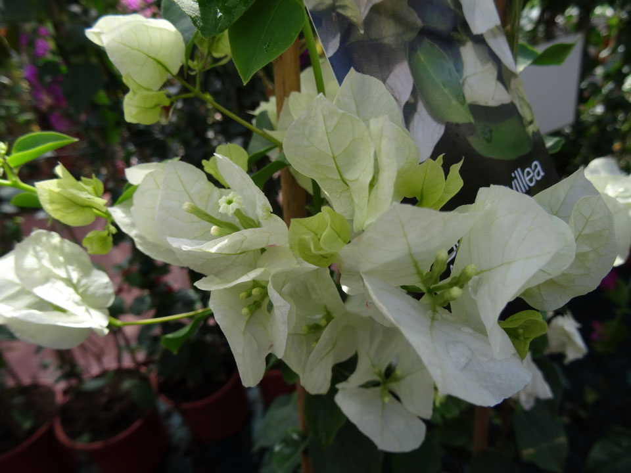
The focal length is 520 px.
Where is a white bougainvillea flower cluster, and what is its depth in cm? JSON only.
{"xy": [140, 60], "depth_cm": 16.8}
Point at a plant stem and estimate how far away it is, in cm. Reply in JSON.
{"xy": [228, 112], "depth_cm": 17.9}
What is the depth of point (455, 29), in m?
0.169
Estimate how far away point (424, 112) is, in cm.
15.9
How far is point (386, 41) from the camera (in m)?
0.156
